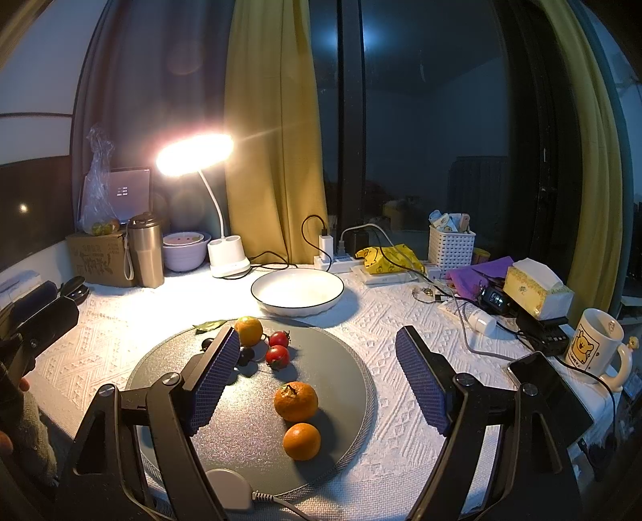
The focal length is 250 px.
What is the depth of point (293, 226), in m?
0.631
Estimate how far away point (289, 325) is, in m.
0.386
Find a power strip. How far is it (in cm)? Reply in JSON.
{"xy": [342, 265], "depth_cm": 60.2}
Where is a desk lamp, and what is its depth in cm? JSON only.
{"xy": [197, 152], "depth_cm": 42.1}
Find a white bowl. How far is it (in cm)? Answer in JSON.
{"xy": [301, 291], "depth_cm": 49.8}
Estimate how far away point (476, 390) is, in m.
0.060
